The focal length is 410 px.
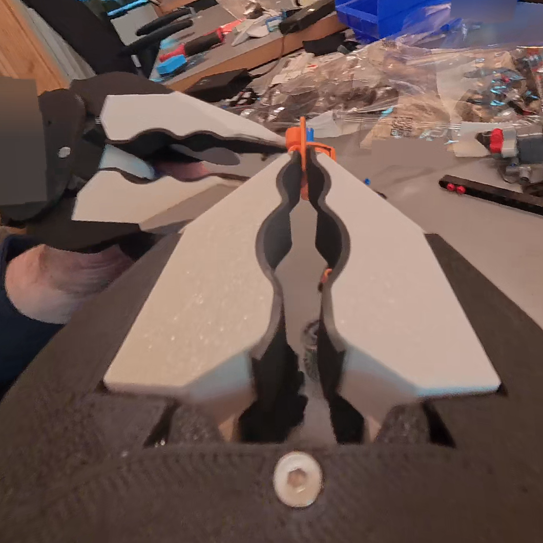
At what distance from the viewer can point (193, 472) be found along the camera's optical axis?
2.22 inches

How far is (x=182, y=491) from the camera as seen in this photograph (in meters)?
0.06

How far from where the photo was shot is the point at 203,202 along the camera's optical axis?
0.580 ft

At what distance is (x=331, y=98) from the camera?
401 mm

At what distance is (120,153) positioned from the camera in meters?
0.22

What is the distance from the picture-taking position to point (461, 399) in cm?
6.5

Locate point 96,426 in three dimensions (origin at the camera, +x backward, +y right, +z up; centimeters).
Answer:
(-6.6, -2.4, -2.0)

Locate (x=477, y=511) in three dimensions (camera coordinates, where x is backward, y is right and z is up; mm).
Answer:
(-51, 24, -26)

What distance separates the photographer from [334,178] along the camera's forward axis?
111mm

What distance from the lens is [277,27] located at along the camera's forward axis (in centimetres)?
76.5

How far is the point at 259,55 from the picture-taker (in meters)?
0.71

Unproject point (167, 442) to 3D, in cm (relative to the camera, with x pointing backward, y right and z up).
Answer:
(-6.6, -1.4, -2.3)

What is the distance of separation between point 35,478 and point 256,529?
0.098 ft
